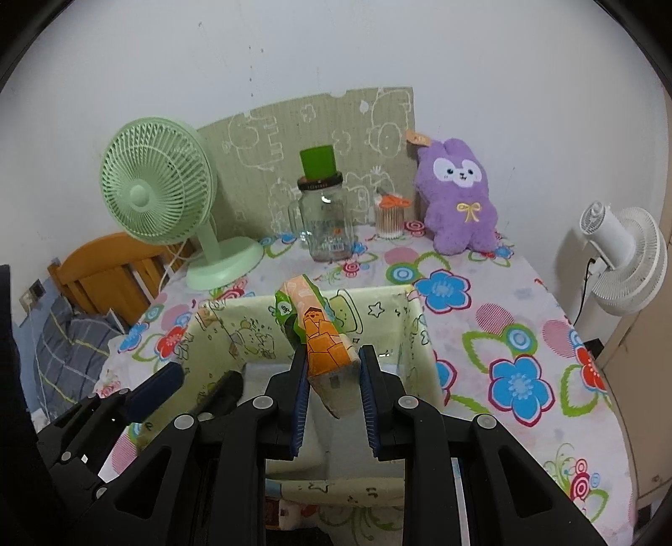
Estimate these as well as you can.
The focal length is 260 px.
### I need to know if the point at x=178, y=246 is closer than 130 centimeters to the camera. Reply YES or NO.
YES.

